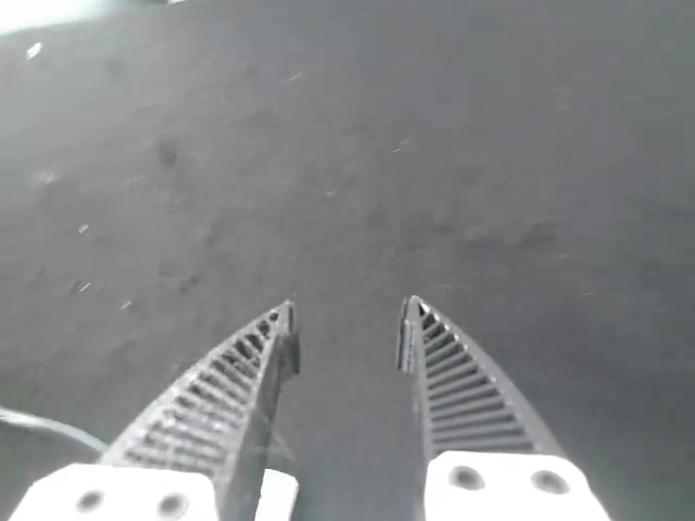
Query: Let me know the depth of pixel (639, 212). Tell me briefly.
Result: The range from the camera to pixel (639, 212) is 229 mm.
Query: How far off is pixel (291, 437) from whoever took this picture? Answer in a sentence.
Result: Relative to the camera, pixel (291, 437) sits at a depth of 205 mm.
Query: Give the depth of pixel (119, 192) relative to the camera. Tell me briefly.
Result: The depth at pixel (119, 192) is 291 mm.
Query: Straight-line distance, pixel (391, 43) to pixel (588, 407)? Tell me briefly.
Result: As the crow flies, pixel (391, 43) to pixel (588, 407) is 238 mm.
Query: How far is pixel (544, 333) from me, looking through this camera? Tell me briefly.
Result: In camera coordinates, pixel (544, 333) has a depth of 209 mm.
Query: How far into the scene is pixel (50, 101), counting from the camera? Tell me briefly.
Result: Looking through the camera, pixel (50, 101) is about 347 mm away.
